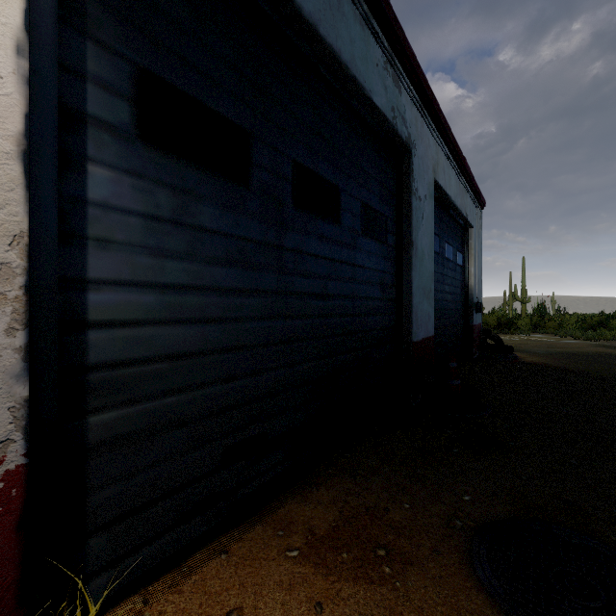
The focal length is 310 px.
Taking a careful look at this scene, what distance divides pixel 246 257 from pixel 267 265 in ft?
0.58

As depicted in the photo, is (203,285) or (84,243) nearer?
(84,243)

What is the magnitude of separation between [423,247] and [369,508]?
131 inches

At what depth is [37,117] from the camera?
1044 millimetres

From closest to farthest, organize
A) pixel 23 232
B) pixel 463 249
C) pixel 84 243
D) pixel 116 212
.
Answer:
pixel 23 232 → pixel 84 243 → pixel 116 212 → pixel 463 249

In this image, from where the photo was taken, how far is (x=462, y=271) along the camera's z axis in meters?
7.28

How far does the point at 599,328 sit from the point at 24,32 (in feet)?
102

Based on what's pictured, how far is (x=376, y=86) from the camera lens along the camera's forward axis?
2986 millimetres

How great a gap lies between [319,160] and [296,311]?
125cm

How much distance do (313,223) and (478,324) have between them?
7418 millimetres

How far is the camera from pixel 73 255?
3.85 ft

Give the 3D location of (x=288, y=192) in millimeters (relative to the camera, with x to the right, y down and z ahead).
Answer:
(-140, -822, 2184)

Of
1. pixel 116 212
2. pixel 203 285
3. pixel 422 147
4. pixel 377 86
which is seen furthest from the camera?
pixel 422 147

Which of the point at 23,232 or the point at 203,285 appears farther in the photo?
the point at 203,285

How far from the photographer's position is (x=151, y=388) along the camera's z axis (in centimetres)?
141

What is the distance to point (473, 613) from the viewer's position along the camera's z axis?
4.25 ft

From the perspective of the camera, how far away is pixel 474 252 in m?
7.59

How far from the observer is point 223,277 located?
5.69 feet

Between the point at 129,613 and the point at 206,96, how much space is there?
2429 millimetres

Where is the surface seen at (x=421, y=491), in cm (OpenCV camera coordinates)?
(78, 127, 213)

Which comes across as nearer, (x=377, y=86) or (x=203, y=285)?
(x=203, y=285)

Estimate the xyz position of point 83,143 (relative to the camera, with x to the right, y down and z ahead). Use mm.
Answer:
(-874, -638, 1198)

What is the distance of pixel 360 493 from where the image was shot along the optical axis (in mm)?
2100
